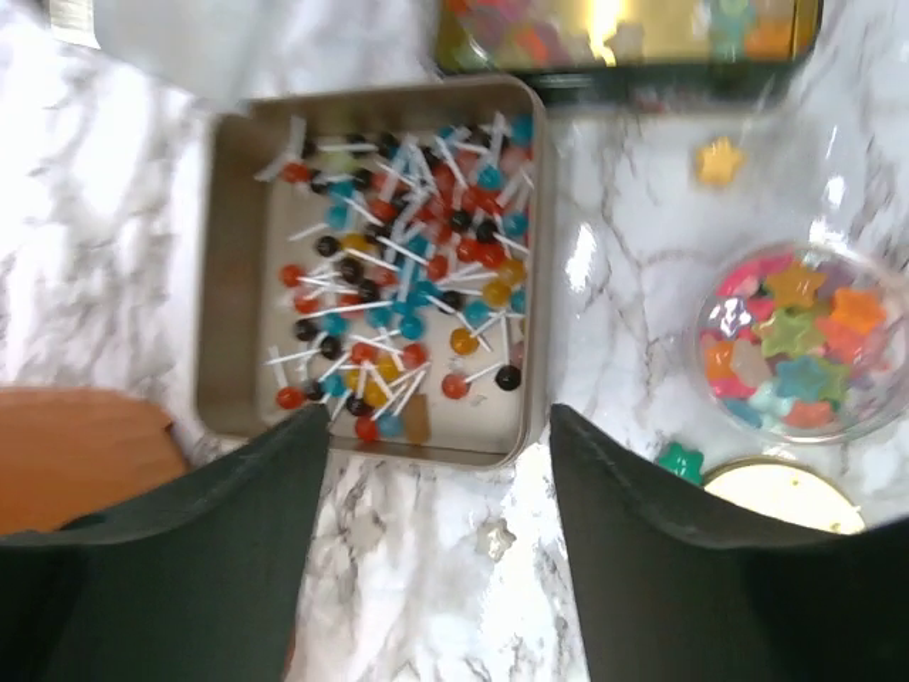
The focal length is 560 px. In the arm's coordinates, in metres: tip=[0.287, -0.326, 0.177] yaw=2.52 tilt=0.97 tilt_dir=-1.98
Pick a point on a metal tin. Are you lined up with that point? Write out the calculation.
Metal tin: at (554, 43)
Going straight down, the gripper lands at: (517, 403)
Offset right in the picture ≈ 0.016 m
Offset up in the picture ≈ 0.192 m
Picture right, in the arm's axes = (cos(yaw), sin(yaw)) = (cos(2.52), sin(2.52)) = (-0.813, 0.582)
Picture up, in the arm's axes = (-sin(yaw), cos(yaw)) = (-0.582, -0.813)
Move = offset right * picture right + offset up * picture up = 0.016 * (-0.813, 0.582) + 0.192 * (-0.582, -0.813) = (-0.125, -0.147) m
Goal = tip + move = (0.287, -0.326) + (-0.125, -0.147) = (0.162, -0.473) m
Distance to move = sqrt((-0.125)^2 + (-0.147)^2) = 0.193 m
Lined up (within 0.02 m)? 0.193 >= 0.02, so no
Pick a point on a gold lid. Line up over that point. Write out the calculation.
Gold lid: at (784, 490)
Going straight down, the gripper lands at: (517, 403)
Offset right in the picture ≈ 0.121 m
Offset up in the picture ≈ -0.041 m
Picture right, in the arm's axes = (cos(yaw), sin(yaw)) = (cos(2.52), sin(2.52)) = (-0.813, 0.582)
Picture up, in the arm's axes = (-sin(yaw), cos(yaw)) = (-0.582, -0.813)
Move = offset right * picture right + offset up * picture up = 0.121 * (-0.813, 0.582) + (-0.041) * (-0.582, -0.813) = (-0.075, 0.104) m
Goal = tip + move = (0.287, -0.326) + (-0.075, 0.104) = (0.212, -0.222) m
Distance to move = sqrt((-0.075)^2 + 0.104^2) = 0.128 m
Lined up already (within 0.02 m)? 0.128 >= 0.02, so no
